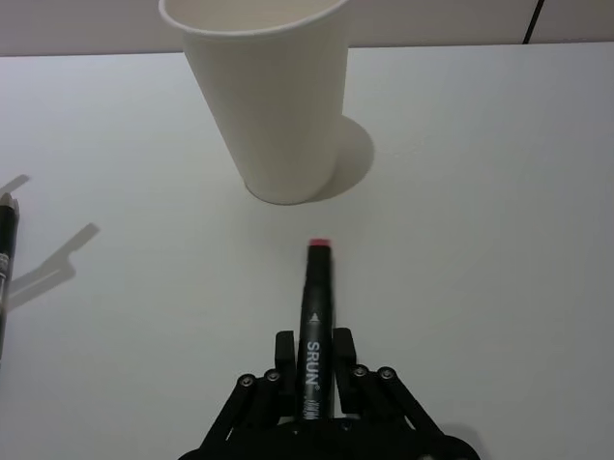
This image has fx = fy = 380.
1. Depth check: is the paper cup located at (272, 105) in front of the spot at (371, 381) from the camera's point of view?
no
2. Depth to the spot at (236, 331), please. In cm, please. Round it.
19 centimeters
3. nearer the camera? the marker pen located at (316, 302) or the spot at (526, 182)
the marker pen located at (316, 302)
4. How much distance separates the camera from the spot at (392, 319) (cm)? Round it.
19 centimeters
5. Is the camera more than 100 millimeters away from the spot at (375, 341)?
yes
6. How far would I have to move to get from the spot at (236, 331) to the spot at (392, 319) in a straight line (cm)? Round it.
8 centimeters
